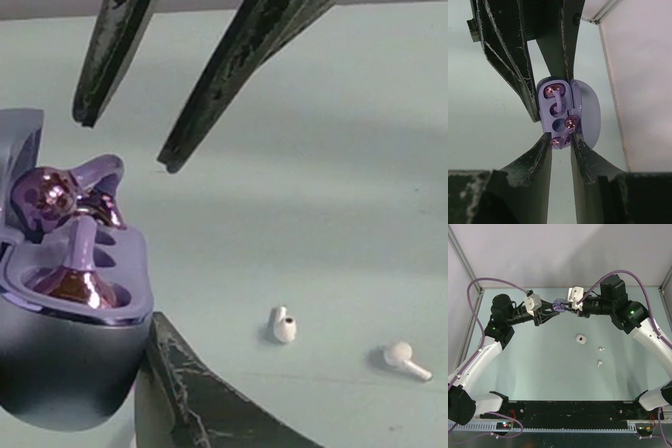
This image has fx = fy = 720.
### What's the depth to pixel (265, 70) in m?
0.718

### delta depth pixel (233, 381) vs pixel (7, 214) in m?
0.390

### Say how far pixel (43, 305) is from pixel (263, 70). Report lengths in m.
0.636

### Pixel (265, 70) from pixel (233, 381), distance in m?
0.336

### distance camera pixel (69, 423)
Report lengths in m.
0.115

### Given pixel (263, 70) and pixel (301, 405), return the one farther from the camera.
pixel (263, 70)

